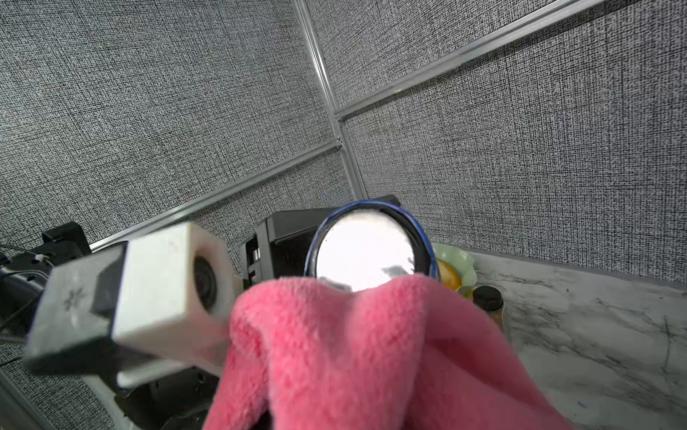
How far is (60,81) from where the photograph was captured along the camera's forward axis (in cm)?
49.1

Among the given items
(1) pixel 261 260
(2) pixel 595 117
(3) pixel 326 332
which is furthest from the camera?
(2) pixel 595 117

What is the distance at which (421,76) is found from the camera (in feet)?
2.003

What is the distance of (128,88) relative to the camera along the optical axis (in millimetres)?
557

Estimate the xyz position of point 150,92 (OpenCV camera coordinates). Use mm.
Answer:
(-481, -285, 582)

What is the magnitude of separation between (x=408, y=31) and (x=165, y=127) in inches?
25.78

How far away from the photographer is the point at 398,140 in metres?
0.791

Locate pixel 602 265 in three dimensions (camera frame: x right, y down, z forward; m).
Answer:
(0.527, 0.096, 0.521)

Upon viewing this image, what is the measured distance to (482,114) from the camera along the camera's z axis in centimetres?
57.7

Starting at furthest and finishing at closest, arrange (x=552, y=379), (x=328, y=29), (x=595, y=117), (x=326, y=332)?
(x=328, y=29), (x=595, y=117), (x=552, y=379), (x=326, y=332)

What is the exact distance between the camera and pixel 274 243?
0.142 meters

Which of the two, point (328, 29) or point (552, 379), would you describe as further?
point (328, 29)

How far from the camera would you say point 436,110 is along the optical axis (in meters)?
0.654

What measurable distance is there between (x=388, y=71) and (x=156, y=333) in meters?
0.766

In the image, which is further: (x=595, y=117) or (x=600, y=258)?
(x=600, y=258)

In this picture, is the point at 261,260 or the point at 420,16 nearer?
the point at 261,260

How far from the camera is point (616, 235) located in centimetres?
48.7

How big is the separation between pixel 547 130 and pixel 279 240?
1.956 feet

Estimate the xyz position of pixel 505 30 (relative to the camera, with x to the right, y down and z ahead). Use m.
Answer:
(0.306, -0.325, 0.468)

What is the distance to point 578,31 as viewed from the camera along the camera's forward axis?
0.412 meters

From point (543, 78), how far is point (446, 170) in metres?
0.276

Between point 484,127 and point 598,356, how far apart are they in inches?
17.35

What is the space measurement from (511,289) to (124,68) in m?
1.006
